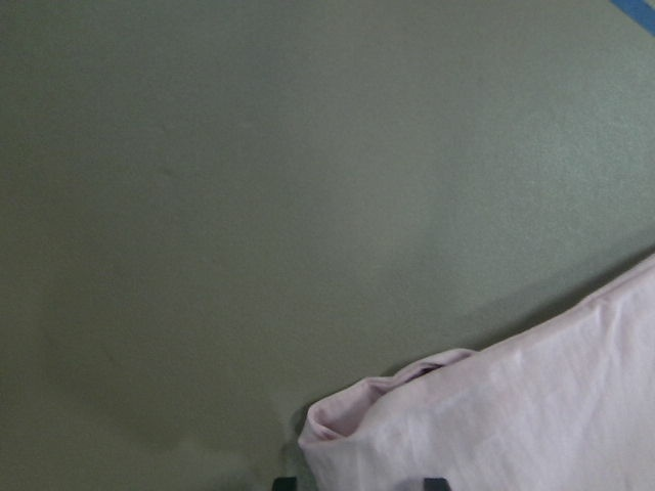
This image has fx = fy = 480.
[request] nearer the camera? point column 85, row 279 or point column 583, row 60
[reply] Closer: point column 85, row 279
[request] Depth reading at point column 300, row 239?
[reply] It's roughly 17.0 cm from the lens.
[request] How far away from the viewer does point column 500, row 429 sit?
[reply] It's roughly 17.1 cm from the lens.
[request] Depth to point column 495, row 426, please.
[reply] It's roughly 17.1 cm from the lens.
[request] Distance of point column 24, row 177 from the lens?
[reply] 16.2 cm from the camera.
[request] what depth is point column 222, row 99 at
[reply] That's 17.2 cm.
